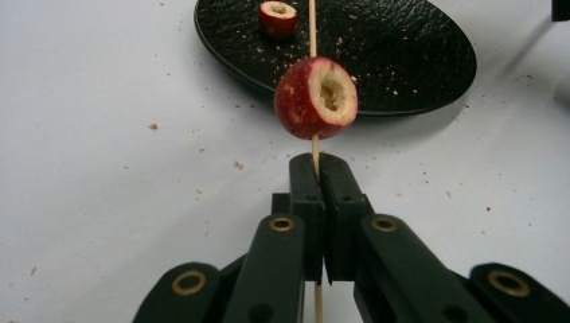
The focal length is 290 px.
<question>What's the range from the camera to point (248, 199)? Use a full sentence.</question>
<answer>Seen from the camera, point (248, 199) lies at a depth of 142 millimeters.</answer>
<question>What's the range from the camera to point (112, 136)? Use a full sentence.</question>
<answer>Seen from the camera, point (112, 136) lies at a depth of 155 millimeters.</answer>
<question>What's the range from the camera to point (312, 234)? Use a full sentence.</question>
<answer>Seen from the camera, point (312, 234) lies at a depth of 78 millimeters.</answer>
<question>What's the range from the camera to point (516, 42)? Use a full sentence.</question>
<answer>Seen from the camera, point (516, 42) lies at a depth of 284 millimeters.</answer>
